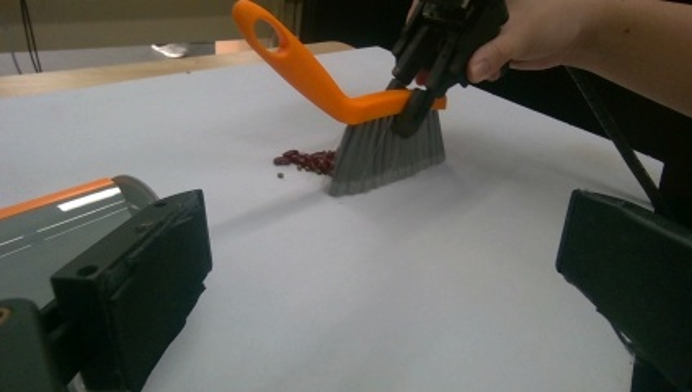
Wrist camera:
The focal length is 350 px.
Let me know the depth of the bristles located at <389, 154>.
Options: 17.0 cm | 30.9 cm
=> 30.9 cm
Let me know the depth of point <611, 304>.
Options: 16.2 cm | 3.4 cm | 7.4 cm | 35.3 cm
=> 7.4 cm
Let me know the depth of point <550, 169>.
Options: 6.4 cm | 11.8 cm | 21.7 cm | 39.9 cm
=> 39.9 cm
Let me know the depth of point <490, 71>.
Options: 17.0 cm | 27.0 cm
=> 27.0 cm
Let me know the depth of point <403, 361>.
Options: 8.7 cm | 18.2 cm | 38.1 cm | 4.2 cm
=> 18.2 cm
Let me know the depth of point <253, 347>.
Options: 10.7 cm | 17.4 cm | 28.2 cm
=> 17.4 cm
